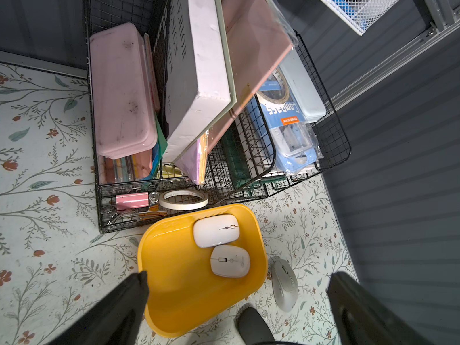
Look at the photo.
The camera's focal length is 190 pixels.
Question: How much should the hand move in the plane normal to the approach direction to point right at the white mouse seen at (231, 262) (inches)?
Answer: left by 0.3, down by 9.6

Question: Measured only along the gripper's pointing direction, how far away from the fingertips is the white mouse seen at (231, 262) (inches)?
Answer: 8.3

